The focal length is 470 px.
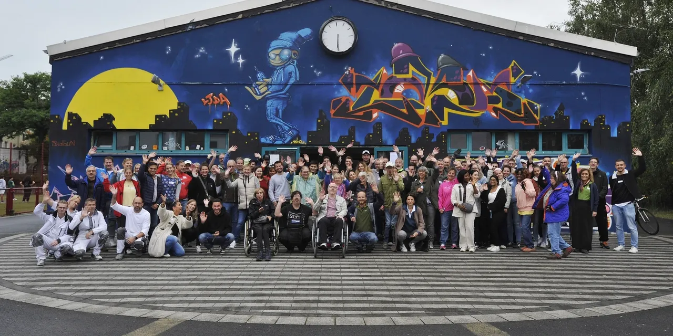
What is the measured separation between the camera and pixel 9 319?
529 centimetres

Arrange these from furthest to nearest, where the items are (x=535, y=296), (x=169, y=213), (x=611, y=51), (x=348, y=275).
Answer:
(x=611, y=51)
(x=169, y=213)
(x=348, y=275)
(x=535, y=296)

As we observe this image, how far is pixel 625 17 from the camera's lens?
83.7ft

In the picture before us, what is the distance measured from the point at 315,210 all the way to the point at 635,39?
2337 cm

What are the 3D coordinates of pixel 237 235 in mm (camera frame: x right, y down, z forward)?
(-2373, 1627, 11383)

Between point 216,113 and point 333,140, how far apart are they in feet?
12.1

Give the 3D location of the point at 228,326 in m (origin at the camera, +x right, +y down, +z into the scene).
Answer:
(-1.16, 1.70, 5.05)

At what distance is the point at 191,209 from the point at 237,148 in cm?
491

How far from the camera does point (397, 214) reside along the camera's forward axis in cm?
1044

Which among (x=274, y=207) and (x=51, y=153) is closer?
(x=274, y=207)

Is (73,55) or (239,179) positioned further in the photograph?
(73,55)

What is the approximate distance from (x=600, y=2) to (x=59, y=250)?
1166 inches

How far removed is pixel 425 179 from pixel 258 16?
775cm

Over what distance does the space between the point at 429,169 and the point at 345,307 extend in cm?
645

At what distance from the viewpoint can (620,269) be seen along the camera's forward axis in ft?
27.6

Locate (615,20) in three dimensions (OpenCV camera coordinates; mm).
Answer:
(15181, -8056, 25734)

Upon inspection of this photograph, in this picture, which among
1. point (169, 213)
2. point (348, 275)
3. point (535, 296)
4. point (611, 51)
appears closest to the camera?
point (535, 296)

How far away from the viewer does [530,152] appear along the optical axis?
1196cm

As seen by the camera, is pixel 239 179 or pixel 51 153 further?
pixel 51 153

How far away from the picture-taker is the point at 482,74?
14.6 meters

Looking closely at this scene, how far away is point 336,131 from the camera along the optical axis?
14.5 metres

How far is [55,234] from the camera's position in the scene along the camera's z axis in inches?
357

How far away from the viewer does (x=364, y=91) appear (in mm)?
14570
